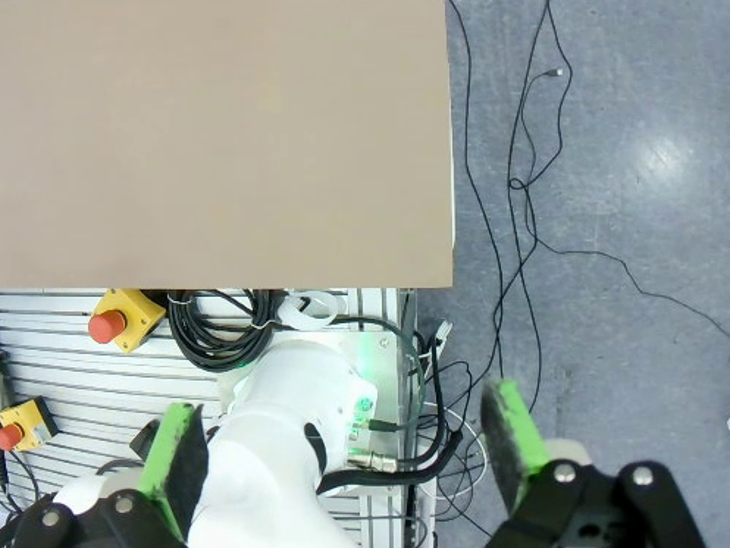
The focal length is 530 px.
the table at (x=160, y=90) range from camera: 47 cm
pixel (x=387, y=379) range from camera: 63 cm
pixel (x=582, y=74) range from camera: 121 cm
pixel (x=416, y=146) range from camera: 46 cm
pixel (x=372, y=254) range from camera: 49 cm
